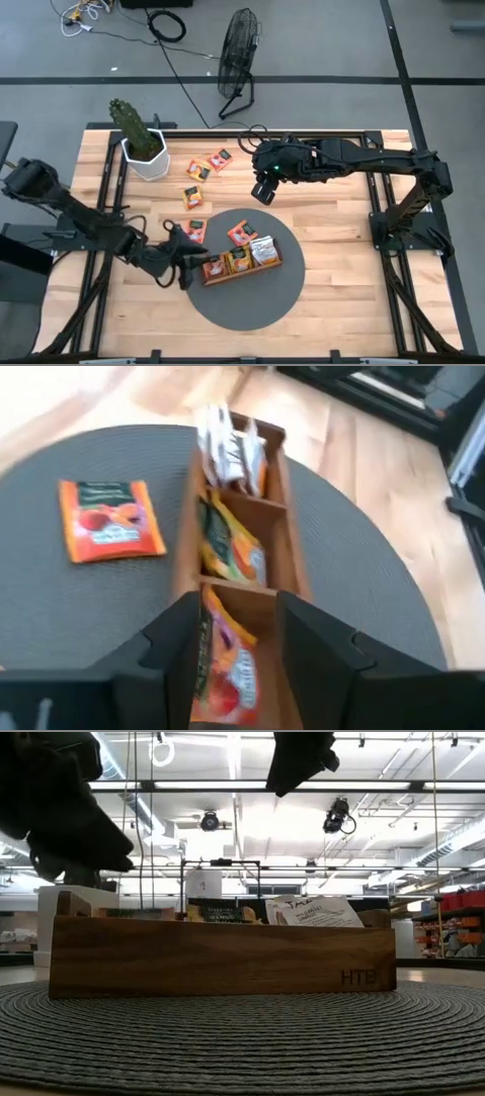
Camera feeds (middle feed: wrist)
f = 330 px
According to the wrist camera, the orange sachet at x=224, y=669 sits relative to the claw's center line at 5.9 cm down.
The orange sachet at x=224, y=669 lies ahead of the gripper tips, along the gripper axis, by 4.1 cm.
